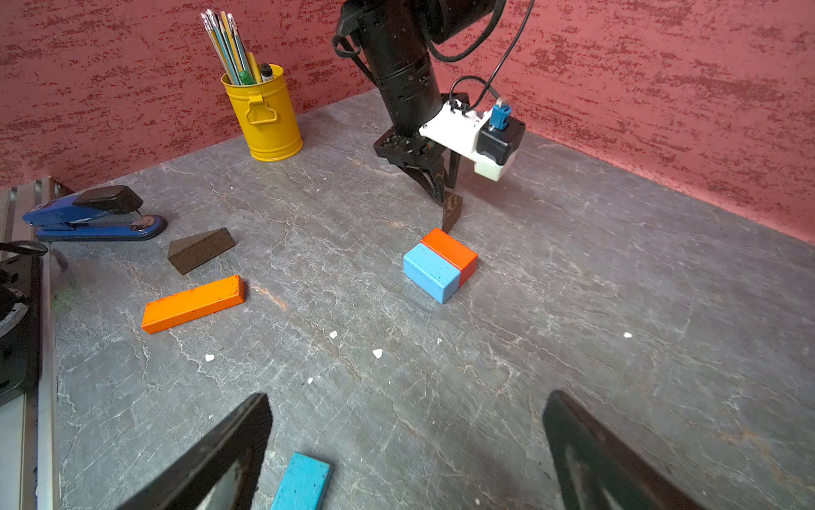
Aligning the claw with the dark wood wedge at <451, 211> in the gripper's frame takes 5.8 cm right and 3.2 cm down.
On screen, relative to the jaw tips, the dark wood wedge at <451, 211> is higher.
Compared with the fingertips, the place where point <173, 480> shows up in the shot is lower.
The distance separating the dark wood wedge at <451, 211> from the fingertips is 28.5 cm.
